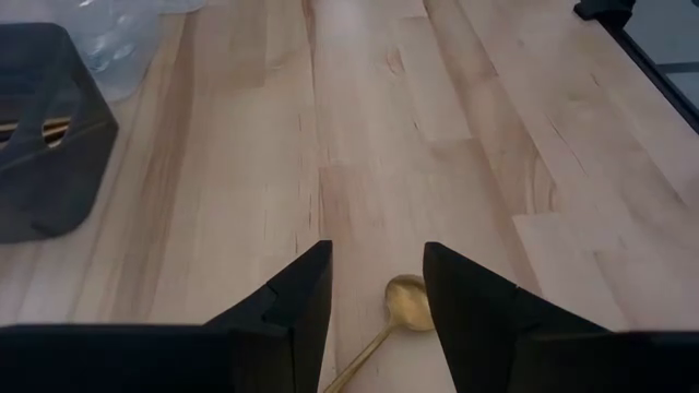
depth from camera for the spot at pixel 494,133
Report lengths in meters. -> 0.311
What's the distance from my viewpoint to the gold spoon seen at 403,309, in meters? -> 0.216
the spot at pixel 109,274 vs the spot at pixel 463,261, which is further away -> spot at pixel 109,274
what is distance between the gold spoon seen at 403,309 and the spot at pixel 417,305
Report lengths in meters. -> 0.010
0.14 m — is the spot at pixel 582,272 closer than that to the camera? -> no
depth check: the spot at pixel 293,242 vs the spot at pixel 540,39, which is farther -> spot at pixel 540,39
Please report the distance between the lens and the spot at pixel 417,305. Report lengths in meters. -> 0.219
